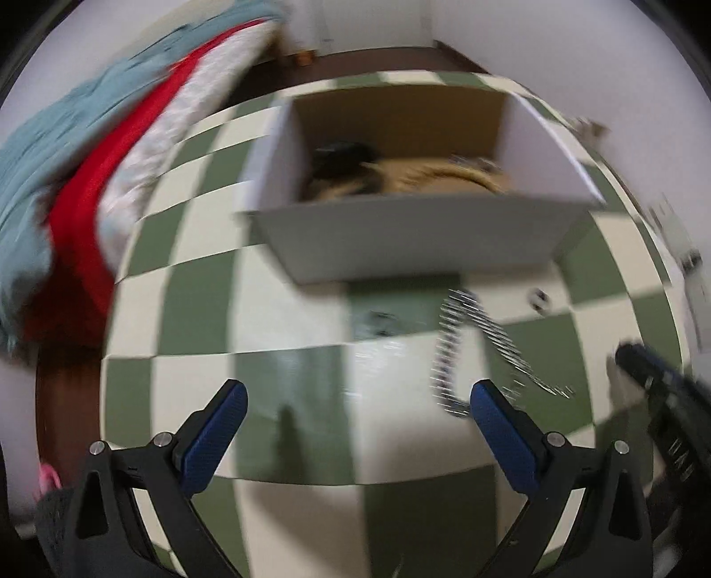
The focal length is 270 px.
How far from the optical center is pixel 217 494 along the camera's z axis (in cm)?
12.4

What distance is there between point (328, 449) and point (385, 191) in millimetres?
180

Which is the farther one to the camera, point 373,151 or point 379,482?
point 373,151

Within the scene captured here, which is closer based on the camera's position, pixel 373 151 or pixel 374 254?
pixel 374 254

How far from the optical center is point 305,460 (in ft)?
0.432

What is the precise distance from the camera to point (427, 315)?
15.7 centimetres

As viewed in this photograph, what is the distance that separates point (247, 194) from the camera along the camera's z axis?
11.3 cm

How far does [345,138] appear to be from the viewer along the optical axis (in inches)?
7.46

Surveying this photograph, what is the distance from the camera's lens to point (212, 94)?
1.427ft

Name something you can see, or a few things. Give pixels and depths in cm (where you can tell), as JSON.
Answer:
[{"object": "beaded bracelet", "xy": [445, 178]}, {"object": "box", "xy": [413, 249], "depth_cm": 13.8}, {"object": "chain", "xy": [447, 346]}]

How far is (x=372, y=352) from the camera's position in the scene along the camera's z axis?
0.499ft

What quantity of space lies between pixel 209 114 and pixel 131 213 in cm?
34.5

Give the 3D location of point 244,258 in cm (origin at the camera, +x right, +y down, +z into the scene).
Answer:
(-8.4, -3.1, 18.8)

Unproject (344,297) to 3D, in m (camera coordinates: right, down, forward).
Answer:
(-0.008, -0.003, 0.167)

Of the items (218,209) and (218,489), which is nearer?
(218,489)

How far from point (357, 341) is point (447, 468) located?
0.089 metres

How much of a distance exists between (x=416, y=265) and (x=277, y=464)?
0.461 feet

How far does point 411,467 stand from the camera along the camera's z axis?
12.5 centimetres
